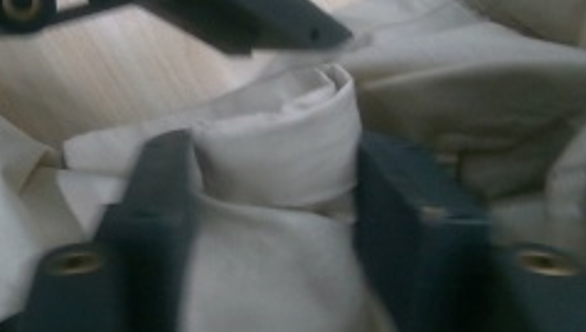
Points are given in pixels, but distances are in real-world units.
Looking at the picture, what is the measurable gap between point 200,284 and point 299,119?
0.102 ft

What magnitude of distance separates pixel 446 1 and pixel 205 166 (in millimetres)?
117

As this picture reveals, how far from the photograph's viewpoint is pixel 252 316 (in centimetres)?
8.6

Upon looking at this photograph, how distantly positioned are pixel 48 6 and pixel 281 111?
40 millimetres

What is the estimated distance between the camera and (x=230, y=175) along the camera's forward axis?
0.089 m

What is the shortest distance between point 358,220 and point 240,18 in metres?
0.042

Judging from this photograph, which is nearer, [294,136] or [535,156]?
[294,136]

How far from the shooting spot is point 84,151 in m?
0.141

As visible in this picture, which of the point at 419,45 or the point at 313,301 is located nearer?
the point at 313,301

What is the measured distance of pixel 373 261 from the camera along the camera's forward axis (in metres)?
0.086

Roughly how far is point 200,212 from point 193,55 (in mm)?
89

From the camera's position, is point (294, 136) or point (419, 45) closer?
point (294, 136)

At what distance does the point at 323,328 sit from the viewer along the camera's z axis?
0.087 meters

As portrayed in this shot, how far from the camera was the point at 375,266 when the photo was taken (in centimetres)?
8.4

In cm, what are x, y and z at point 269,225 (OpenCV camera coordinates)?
(-0.4, 1.0, 8.8)

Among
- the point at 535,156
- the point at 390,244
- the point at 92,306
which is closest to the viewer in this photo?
the point at 92,306

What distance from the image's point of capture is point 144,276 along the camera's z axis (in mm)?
67

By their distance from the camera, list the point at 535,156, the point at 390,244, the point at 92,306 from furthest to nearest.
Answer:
the point at 535,156 → the point at 390,244 → the point at 92,306

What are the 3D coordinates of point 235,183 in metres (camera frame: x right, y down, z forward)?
(-0.010, 0.003, 0.089)

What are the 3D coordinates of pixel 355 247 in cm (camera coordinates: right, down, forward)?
(1.0, 1.3, 9.2)

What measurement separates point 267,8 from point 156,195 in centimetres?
4.3

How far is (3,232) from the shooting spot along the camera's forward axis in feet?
0.435

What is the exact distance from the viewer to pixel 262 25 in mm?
100
